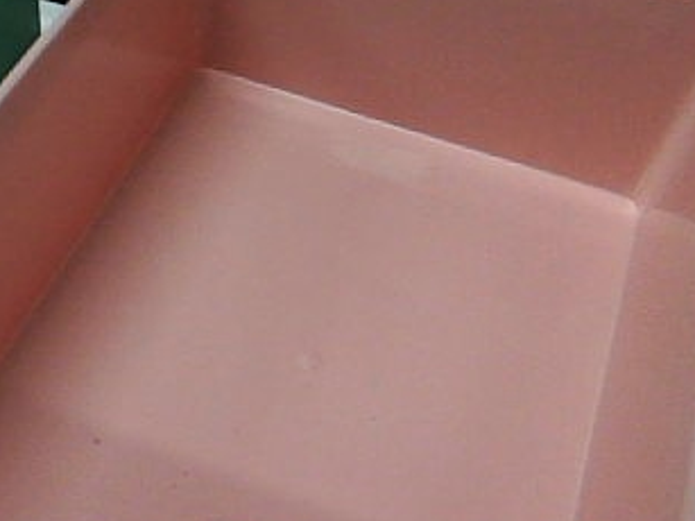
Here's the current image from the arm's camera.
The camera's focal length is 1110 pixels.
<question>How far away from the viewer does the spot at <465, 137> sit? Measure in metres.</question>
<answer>0.519 m</answer>
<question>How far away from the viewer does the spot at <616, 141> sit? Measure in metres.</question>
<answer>0.500 m</answer>
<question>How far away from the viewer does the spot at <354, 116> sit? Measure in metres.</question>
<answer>0.525 m</answer>
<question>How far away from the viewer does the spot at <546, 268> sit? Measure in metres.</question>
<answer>0.480 m</answer>
